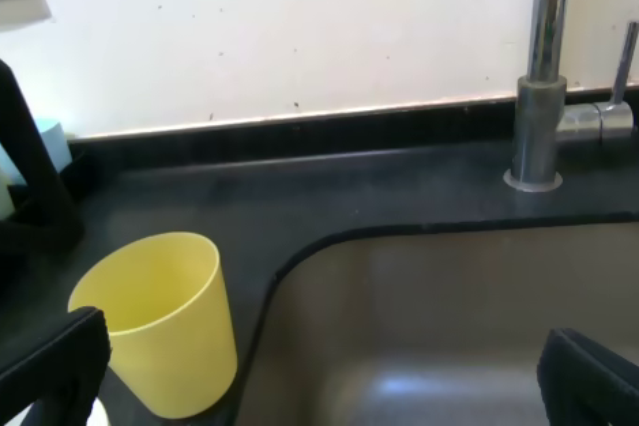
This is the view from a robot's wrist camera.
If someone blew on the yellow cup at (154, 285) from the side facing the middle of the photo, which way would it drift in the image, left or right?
left
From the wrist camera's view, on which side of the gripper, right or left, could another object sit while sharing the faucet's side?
right
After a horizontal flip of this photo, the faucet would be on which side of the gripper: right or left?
left
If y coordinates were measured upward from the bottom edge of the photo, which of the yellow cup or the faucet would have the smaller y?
the yellow cup
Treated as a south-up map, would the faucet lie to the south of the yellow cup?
yes
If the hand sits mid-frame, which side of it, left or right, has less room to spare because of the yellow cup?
left
